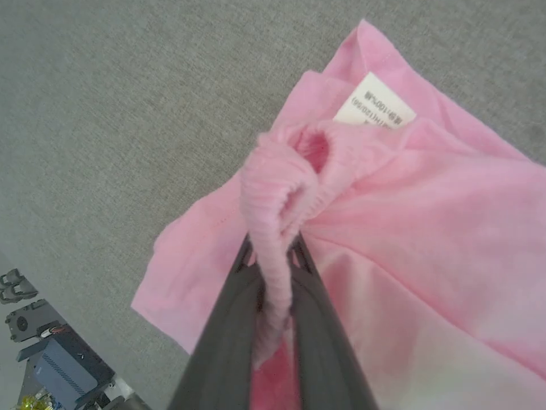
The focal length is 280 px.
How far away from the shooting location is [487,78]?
0.135 meters

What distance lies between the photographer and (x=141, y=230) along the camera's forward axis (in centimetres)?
17.6

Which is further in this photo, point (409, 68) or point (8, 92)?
point (8, 92)

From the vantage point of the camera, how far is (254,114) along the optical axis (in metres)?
0.158

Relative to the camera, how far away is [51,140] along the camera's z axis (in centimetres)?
18.7

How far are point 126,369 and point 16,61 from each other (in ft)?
0.762

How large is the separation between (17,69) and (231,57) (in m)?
0.166

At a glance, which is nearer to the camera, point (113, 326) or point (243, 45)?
point (243, 45)

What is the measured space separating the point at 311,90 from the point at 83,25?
16.0 centimetres

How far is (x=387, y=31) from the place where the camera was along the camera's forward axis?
0.465ft

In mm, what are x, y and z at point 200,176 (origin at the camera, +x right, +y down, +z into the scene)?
(-43, -17, 166)

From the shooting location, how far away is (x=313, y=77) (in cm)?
14.9

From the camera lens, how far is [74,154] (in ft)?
0.602

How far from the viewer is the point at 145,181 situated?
0.174m

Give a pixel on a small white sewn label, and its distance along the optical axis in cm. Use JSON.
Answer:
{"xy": [375, 102], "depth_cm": 13.9}

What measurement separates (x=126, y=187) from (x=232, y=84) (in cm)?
9.3

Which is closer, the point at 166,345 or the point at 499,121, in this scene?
the point at 499,121

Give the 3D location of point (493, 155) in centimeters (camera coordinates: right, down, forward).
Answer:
(10.4, -2.3, 13.4)
